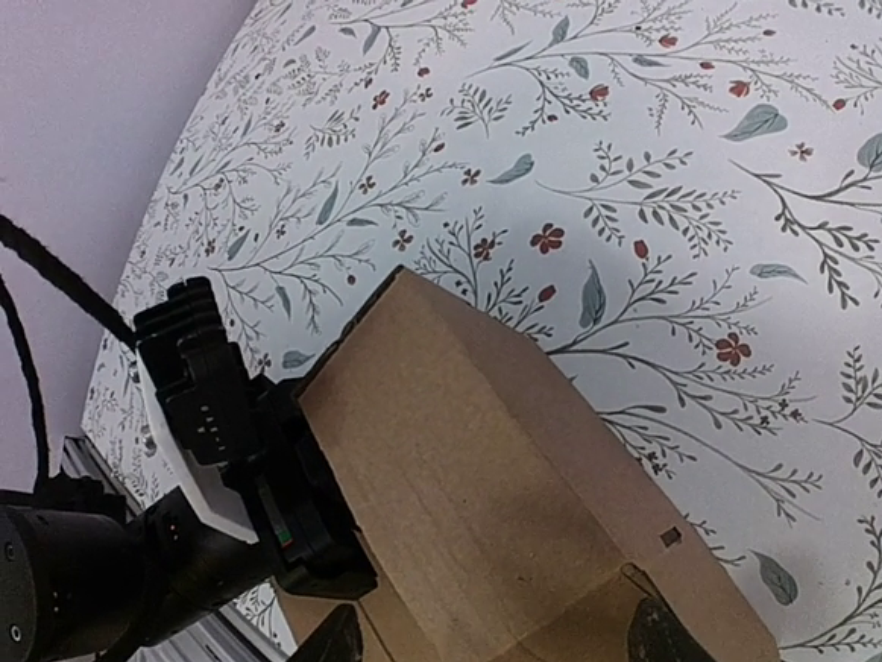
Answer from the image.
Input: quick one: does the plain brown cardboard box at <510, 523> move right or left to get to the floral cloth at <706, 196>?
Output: Right.
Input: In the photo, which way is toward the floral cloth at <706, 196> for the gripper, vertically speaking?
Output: Up.
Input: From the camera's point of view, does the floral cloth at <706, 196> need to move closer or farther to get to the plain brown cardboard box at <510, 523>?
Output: Closer.
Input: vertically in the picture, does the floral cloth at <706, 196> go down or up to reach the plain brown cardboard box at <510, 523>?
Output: Down.
